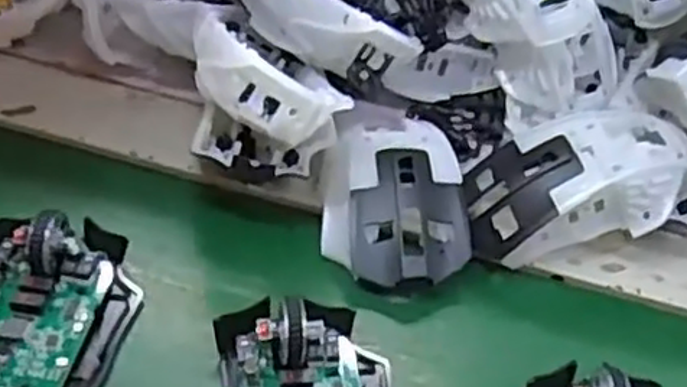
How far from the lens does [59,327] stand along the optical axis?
0.35 meters

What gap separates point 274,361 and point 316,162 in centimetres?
12.6

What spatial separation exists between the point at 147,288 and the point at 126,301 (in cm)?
1.4

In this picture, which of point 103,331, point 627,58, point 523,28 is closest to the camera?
point 103,331

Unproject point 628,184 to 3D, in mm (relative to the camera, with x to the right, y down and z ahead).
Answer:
(127, -4, 382)

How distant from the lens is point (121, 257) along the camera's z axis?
0.38 meters

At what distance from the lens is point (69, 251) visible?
1.206ft

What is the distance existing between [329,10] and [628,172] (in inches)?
5.92

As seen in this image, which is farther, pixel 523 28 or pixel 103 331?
pixel 523 28

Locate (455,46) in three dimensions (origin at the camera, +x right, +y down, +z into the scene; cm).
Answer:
(6.0, -7.8, 46.3)

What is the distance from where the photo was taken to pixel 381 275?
1.227 ft

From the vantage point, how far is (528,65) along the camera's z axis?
17.86 inches

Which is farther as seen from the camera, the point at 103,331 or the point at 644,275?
the point at 644,275

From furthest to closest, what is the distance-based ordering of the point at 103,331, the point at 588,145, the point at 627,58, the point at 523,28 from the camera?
1. the point at 627,58
2. the point at 523,28
3. the point at 588,145
4. the point at 103,331

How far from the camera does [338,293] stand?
0.39 metres

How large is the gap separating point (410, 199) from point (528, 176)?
0.06 meters

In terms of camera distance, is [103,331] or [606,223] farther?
[606,223]

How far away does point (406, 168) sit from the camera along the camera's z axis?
395 mm

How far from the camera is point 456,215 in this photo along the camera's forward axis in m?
0.39

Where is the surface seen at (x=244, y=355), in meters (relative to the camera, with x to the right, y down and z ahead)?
(-0.037, 0.062, 0.337)

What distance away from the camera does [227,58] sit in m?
0.36

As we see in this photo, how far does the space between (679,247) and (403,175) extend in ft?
0.48

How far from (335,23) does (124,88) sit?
142 mm
